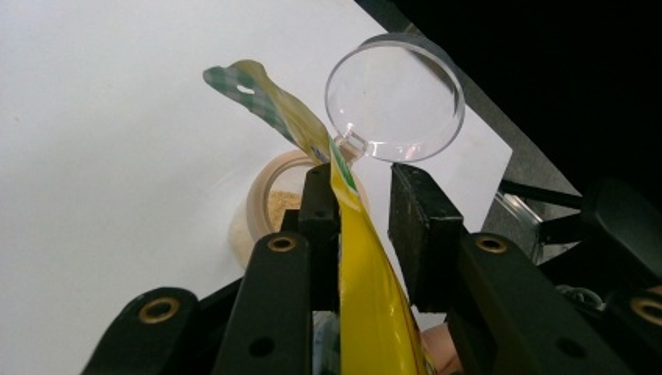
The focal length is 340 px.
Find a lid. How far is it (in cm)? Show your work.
Location: (395, 97)
Endpoints: (325, 98), (464, 98)
Apparent size = 464 − 325 = 139 px
True size ≈ 7.6 cm
Distance = focal length × true size ÷ apparent size = 340 × 7.6 ÷ 139 = 18.6 cm
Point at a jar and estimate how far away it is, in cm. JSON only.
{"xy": [274, 205], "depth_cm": 21.9}
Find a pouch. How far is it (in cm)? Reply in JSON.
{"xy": [367, 288], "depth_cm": 7.4}
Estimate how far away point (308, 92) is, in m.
0.351
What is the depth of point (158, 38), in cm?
30.3
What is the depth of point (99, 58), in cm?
27.7
